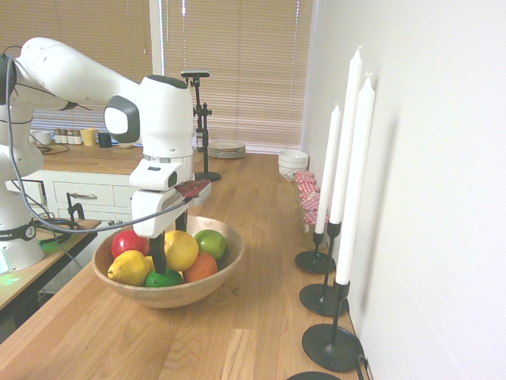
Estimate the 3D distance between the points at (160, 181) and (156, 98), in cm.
13.3
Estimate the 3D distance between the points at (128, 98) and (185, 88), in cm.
10.4
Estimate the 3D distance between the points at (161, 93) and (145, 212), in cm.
19.0
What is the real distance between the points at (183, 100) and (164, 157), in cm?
9.9
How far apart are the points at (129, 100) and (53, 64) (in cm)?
23.5
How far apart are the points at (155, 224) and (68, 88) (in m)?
0.378
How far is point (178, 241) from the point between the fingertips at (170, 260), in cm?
4.6
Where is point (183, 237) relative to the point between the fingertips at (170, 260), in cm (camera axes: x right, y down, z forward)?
2.0, -4.2, 2.6
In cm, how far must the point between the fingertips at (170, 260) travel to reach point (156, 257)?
6.3
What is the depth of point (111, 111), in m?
0.536
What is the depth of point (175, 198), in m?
0.570
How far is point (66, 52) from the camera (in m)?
0.632
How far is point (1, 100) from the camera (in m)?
0.691
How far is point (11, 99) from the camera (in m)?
0.704
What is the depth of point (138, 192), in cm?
49.3
